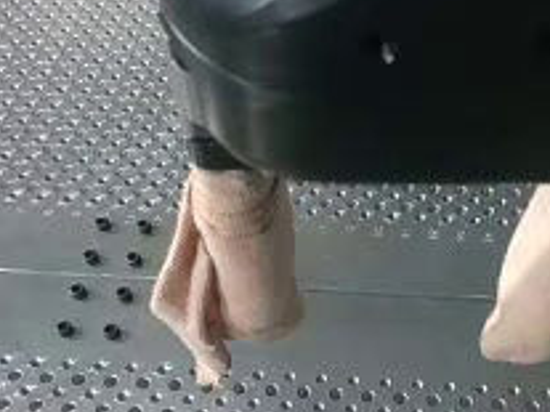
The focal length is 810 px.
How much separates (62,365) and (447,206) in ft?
0.943

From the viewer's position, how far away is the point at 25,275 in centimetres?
57.1

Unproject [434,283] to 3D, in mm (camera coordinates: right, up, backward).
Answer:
(108, -52, -541)

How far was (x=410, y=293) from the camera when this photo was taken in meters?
0.536

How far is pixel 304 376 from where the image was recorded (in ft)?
1.638

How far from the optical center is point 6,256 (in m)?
0.583

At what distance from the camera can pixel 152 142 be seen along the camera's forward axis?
2.146ft

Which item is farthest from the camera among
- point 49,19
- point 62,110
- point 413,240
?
point 49,19

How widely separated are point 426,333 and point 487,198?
0.132 m

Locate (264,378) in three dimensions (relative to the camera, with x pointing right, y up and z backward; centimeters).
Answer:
(-0.7, -10.8, -50.1)

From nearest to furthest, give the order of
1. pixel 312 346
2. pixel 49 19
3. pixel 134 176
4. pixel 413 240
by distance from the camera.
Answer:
1. pixel 312 346
2. pixel 413 240
3. pixel 134 176
4. pixel 49 19

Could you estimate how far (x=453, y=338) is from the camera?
1.671ft

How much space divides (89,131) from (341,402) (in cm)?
31.6

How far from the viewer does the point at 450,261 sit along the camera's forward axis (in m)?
0.552

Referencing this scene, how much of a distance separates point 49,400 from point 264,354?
132mm

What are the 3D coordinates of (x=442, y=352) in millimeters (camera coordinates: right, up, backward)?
(107, -93, -504)

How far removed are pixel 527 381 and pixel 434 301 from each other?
0.082 metres

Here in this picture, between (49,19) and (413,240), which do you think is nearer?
(413,240)

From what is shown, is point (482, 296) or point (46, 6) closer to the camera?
point (482, 296)

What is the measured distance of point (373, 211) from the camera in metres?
0.589

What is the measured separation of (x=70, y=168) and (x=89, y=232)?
2.77 inches

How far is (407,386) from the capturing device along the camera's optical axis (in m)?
0.489
